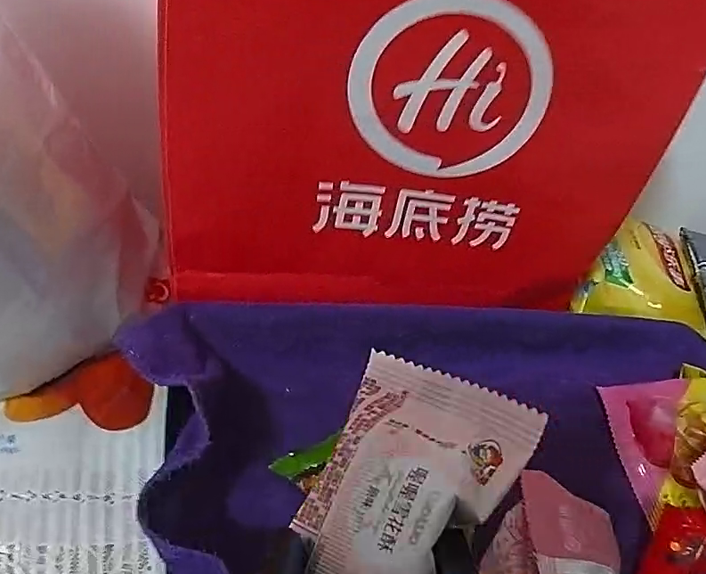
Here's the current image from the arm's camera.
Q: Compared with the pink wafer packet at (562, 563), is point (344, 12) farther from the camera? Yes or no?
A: yes
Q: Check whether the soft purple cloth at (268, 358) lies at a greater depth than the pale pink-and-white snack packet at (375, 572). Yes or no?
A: yes
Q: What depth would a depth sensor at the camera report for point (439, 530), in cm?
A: approx. 11.0 cm
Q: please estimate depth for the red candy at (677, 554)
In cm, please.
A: approx. 19.9 cm
